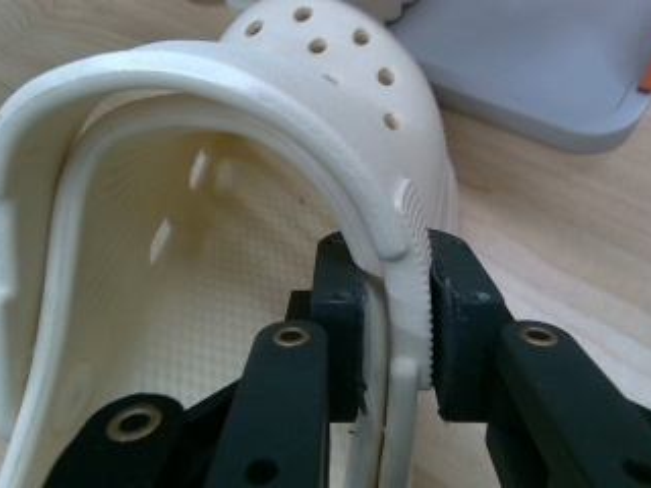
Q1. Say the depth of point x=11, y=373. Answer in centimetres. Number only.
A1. 10

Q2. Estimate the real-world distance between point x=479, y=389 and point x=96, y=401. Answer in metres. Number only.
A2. 0.11

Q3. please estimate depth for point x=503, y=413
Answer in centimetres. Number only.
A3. 7

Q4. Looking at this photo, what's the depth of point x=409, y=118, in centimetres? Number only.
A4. 14

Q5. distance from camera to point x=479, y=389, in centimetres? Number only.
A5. 8

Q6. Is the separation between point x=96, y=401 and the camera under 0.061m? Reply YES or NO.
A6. NO

